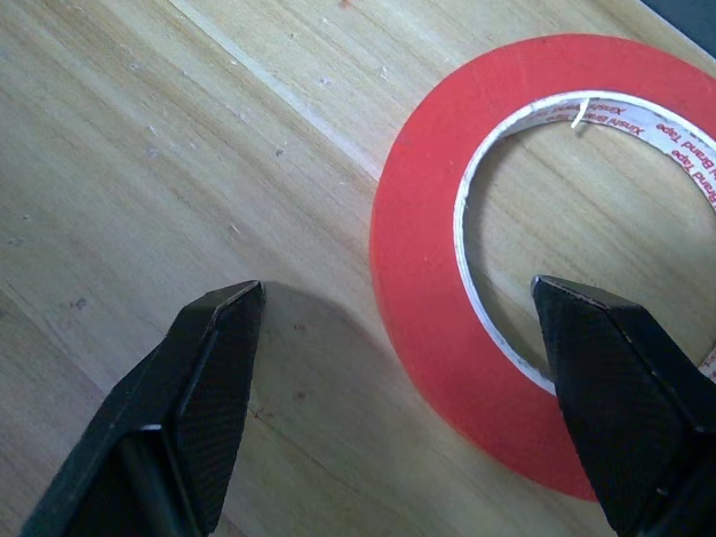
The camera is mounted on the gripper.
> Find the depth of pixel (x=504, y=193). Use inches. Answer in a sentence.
Looking through the camera, pixel (x=504, y=193) is about 4.5 inches away.
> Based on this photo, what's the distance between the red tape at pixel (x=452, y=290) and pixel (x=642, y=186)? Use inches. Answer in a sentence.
As the crow flies, the red tape at pixel (x=452, y=290) to pixel (x=642, y=186) is 2.5 inches.
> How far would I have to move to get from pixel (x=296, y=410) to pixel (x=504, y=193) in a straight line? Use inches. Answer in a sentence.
The distance separating pixel (x=296, y=410) and pixel (x=504, y=193) is roughly 2.9 inches.
